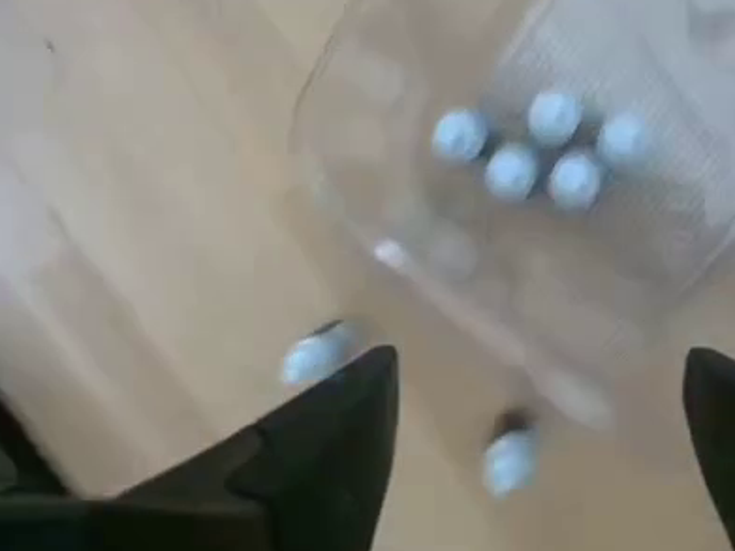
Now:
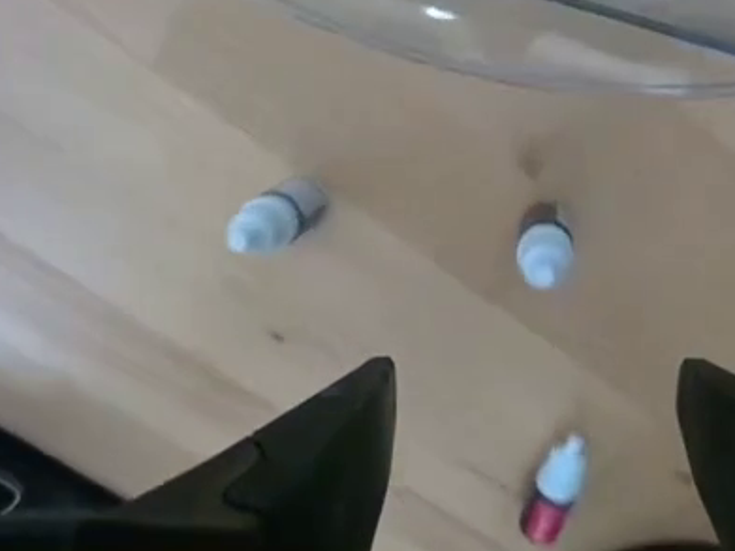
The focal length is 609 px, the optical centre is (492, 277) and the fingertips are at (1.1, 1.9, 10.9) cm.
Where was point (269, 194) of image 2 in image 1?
[318, 334]
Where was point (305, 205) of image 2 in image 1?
[343, 348]
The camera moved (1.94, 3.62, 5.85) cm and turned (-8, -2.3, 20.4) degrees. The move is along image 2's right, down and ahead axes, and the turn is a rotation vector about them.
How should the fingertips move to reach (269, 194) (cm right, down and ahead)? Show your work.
Same point in image 1: (318, 334)
Lens distortion: small
Without the rotation = (318, 334) rotated by (8, 2.3, -20.4) degrees = (360, 302)
Parallax in y = 302 - 194 = 108 px
Pixels from centre = 302 - 277 = 25 px
Depth = (focal length · move down - pixels from centre · move ahead) / parallax = (609 · 3.62 - 25 · 5.85) / 108 = (2204.58 - 146.25) / 108 = 2058.33 / 108 = 19.1 cm
Right of the camera = (x - centre x) · depth / focal length = (269 - 492) · 19.1 / 609 = -7.0 cm
Down from the camera = (y - centre y) · depth / focal length = (194 - 277) · 19.1 / 609 = -2.6 cm
Offset = (right, down, depth) - fingertips = (-7.0, -2.6, 19.1) - (1.1, 1.9, 10.9) = (-8.1, -4.5, 8.2) cm
Between the fingers? no
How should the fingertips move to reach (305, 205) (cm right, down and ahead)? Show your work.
Same point in image 1: (343, 348)
Lens distortion: small
Without the rotation = (343, 348) rotated by (8, 2.3, -20.4) degrees = (388, 306)
Parallax in y = 306 - 205 = 101 px
Pixels from centre = 306 - 277 = 29 px
Depth = (focal length · move down - pixels from centre · move ahead) / parallax = (609 · 3.62 - 29 · 5.85) / 101 = (2204.58 - 169.65) / 101 = 2034.93 / 101 = 20.1 cm
Right of the camera = (x - centre x) · depth / focal length = (305 - 492) · 20.1 / 609 = -6.2 cm
Down from the camera = (y - centre y) · depth / focal length = (205 - 277) · 20.1 / 609 = -2.4 cm
Offset = (right, down, depth) - fingertips = (-6.2, -2.4, 20.1) - (1.1, 1.9, 10.9) = (-7.3, -4.3, 9.2) cm
Between the fingers? no
